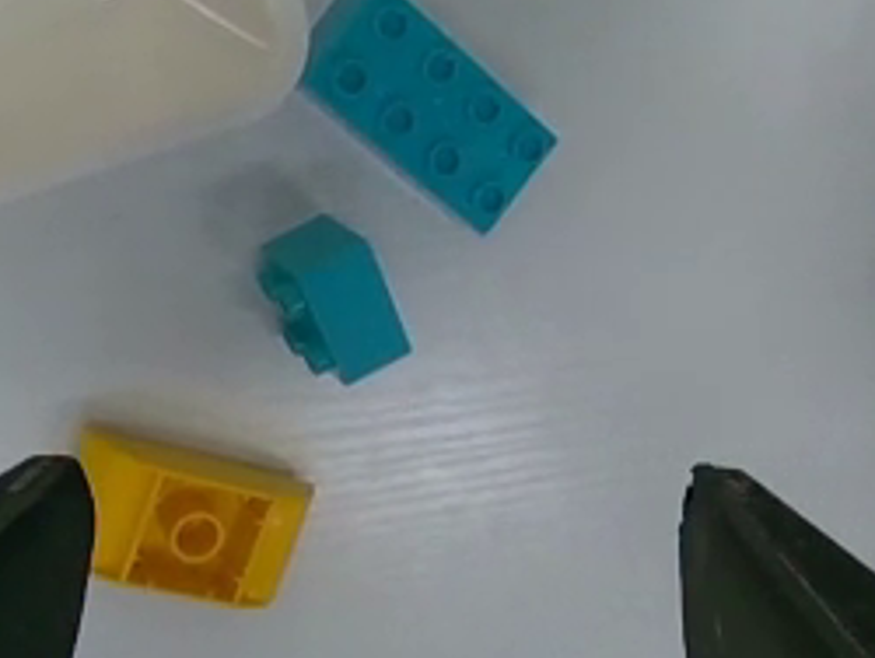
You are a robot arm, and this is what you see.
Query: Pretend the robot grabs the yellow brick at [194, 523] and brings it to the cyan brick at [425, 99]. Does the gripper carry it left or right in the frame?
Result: right
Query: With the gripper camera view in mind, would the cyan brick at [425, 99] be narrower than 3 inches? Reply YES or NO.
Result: YES
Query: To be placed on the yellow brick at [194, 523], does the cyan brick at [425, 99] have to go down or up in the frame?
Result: down
